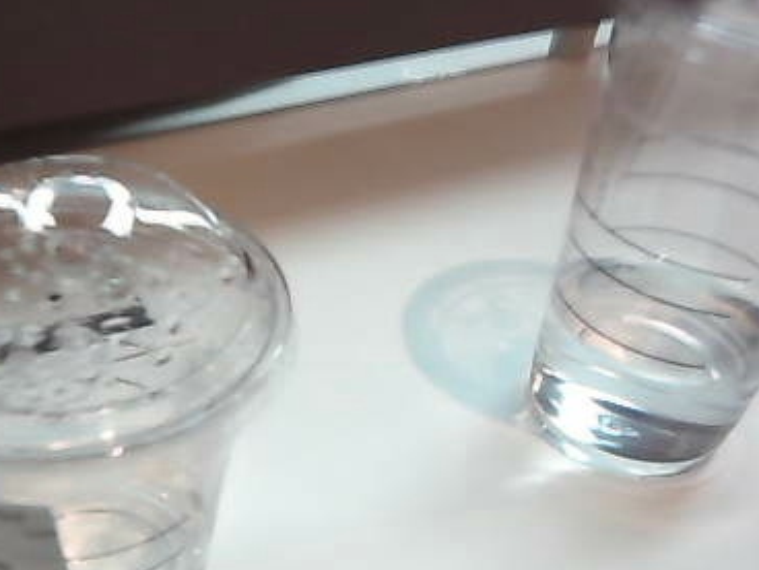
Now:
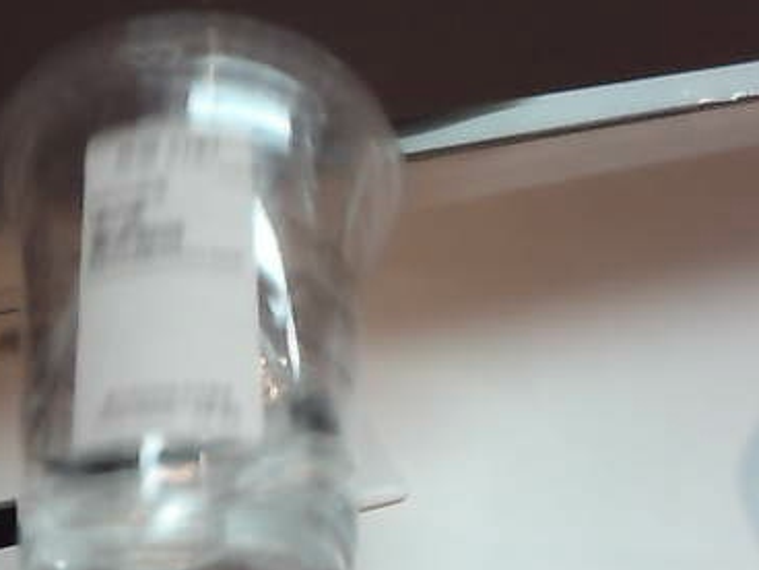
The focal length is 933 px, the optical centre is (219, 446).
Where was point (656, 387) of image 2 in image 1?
[361, 269]
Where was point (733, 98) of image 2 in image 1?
[438, 76]
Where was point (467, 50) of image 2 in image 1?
[237, 44]
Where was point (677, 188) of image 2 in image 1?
[393, 141]
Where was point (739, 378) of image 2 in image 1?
[414, 261]
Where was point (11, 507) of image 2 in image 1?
out of view
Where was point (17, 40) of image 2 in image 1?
out of view
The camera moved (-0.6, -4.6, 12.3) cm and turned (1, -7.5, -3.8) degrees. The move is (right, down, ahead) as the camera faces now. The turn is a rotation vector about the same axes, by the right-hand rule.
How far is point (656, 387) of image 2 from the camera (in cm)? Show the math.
In image 1: (361, 269)
Lens distortion: small
Corrected for the turn = (361, 269) rotated by (-1, 7.5, 3.8) degrees = (500, 295)
Disparity in x = 500 - 656 = -156 px
Pixels from centre = 500 - 219 = 281 px
Depth = (focal length * move right - pixels from centre * move ahead) / disparity = (933 * (-0.6) - 281 * 12.3) / (-156) = (-559.8 - 3456.3) / (-156) = -4016.1 / (-156) = 25.7 cm
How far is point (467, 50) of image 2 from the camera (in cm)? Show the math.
In image 1: (237, 44)
Lens distortion: small
Corrected for the turn = (237, 44) rotated by (-1, 7.5, 3.8) degrees = (386, 64)
Disparity in x = 386 - 467 = -81 px
Pixels from centre = 386 - 219 = 167 px
Depth = (focal length * move right - pixels from centre * move ahead) / disparity = (933 * (-0.6) - 167 * 12.3) / (-81) = (-559.8 - 2054.1) / (-81) = -2613.9 / (-81) = 32.3 cm
